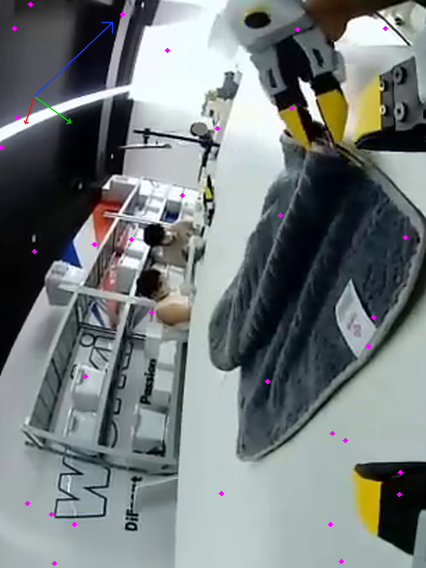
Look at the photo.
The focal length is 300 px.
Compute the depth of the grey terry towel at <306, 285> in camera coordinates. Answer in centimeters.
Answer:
approx. 24.9cm
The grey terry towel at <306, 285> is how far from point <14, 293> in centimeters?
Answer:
approx. 348.2cm
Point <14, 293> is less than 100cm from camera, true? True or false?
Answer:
false
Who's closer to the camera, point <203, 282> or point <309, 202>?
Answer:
point <309, 202>
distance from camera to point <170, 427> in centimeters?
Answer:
approx. 201.8cm
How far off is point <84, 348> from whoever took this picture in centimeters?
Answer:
approx. 292.9cm
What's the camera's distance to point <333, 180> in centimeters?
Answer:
approx. 21.8cm
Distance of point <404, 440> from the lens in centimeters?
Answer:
approx. 12.2cm
